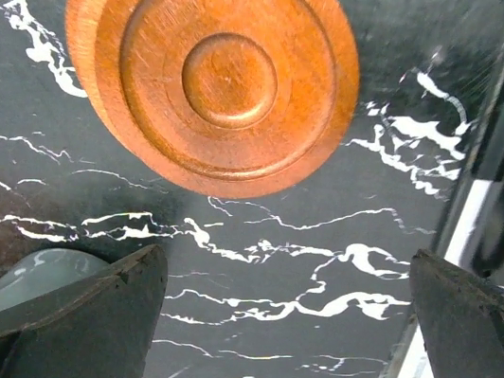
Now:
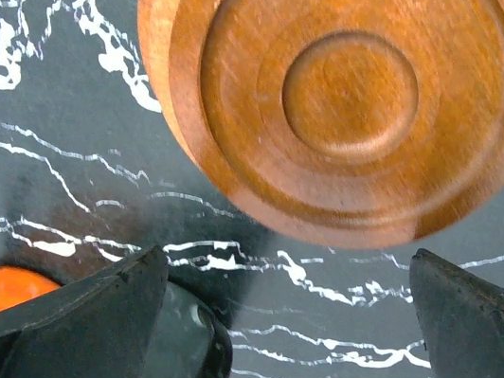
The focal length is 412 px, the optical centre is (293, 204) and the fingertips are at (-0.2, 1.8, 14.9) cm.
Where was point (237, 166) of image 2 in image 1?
[149, 133]
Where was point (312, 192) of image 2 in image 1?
[207, 154]
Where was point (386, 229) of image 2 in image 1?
[263, 180]
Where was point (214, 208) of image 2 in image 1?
[130, 182]
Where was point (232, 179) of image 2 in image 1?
[145, 143]
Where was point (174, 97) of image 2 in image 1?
[98, 79]
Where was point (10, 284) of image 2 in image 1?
out of view
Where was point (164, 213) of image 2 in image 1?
[84, 189]
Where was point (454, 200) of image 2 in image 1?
[307, 155]
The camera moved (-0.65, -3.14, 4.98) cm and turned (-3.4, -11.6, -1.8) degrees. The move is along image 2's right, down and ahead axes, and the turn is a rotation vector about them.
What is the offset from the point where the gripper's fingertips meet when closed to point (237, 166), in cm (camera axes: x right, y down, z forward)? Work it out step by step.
Same point in image 1: (149, 133)
Lens distortion: small
Without the rotation = (149, 133) rotated by (3.4, 11.6, 1.8) degrees = (239, 108)
Parallax in y = 108 - 166 = -58 px
Pixels from centre = 108 - 204 = -96 px
Depth = (focal length * move down - pixels from centre * move ahead) / parallax = (412 * (-3.14) - (-96) * 4.98) / (-58) = (-1293.68 - (-478.08)) / (-58) = -815.6 / (-58) = 14.1 cm
Right of the camera = (x - centre x) * depth / focal length = (237 - 293) * 14.1 / 412 = -1.9 cm
Down from the camera = (y - centre y) * depth / focal length = (166 - 204) * 14.1 / 412 = -1.3 cm
From the fingertips = (right, down, depth) - fingertips = (-1.9, -1.3, 14.1) - (-0.2, 1.8, 14.9) = (-1.7, -3.1, -0.8) cm
If I closed now, would that point be between the fingertips? no
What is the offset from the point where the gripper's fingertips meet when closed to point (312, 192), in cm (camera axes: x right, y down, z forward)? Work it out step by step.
Same point in image 1: (207, 154)
Lens distortion: small
Without the rotation = (207, 154) rotated by (3.4, 11.6, 1.8) degrees = (293, 129)
Parallax in y = 129 - 192 = -63 px
Pixels from centre = 129 - 204 = -75 px
Depth = (focal length * move down - pixels from centre * move ahead) / parallax = (412 * (-3.14) - (-75) * 4.98) / (-63) = (-1293.68 - (-373.5)) / (-63) = -920.18 / (-63) = 14.6 cm
Right of the camera = (x - centre x) * depth / focal length = (312 - 293) * 14.6 / 412 = 0.7 cm
Down from the camera = (y - centre y) * depth / focal length = (192 - 204) * 14.6 / 412 = -0.4 cm
From the fingertips = (right, down, depth) - fingertips = (0.7, -0.4, 14.6) - (-0.2, 1.8, 14.9) = (0.9, -2.2, -0.3) cm
If I closed now, would that point be between the fingertips? maybe
